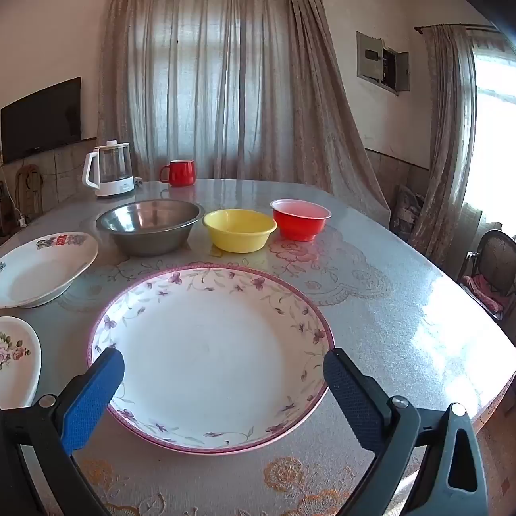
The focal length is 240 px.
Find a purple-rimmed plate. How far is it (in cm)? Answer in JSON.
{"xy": [223, 348], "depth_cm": 20.9}
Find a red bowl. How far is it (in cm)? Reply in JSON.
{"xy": [300, 221], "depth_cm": 38.3}
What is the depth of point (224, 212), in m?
0.415
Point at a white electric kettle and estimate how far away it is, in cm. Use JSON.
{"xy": [113, 165], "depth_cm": 63.6}
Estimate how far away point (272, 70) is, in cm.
133.5
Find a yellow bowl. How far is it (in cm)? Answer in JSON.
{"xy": [232, 222], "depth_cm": 42.2}
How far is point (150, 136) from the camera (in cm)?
162.5
